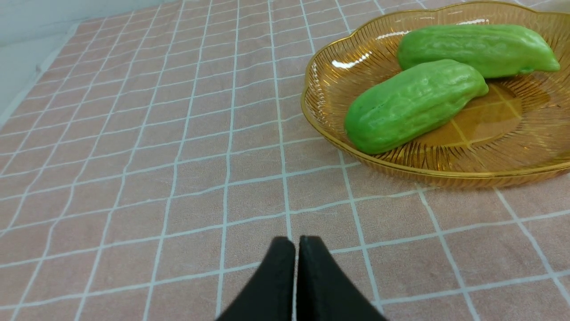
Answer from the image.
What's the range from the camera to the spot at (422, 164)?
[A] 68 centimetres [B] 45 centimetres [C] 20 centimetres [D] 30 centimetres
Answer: [D]
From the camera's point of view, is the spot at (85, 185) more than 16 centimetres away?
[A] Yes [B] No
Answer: [A]
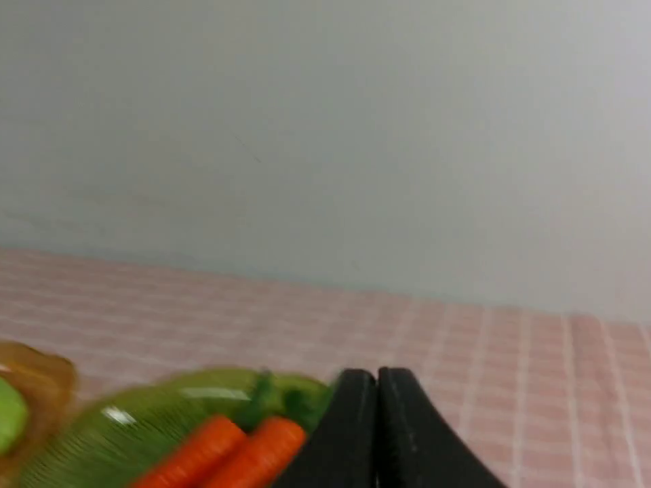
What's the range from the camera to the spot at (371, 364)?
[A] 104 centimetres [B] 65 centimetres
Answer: [B]
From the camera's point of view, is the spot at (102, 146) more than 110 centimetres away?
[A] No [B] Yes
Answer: [A]
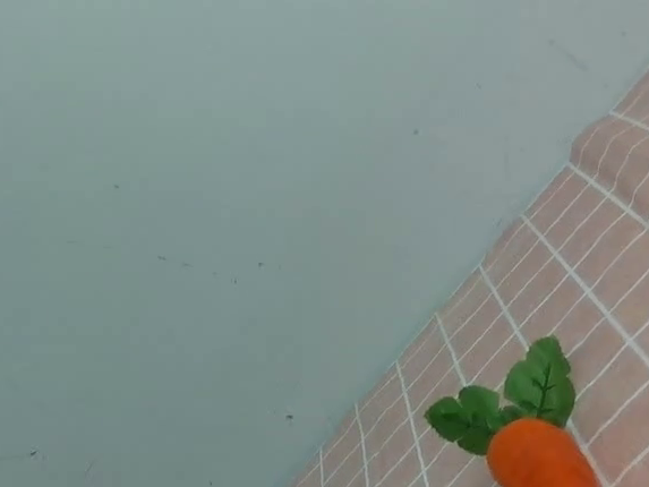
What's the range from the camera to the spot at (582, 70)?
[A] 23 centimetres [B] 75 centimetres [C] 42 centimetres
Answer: [B]
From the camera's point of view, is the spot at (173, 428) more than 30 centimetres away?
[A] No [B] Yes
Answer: [B]
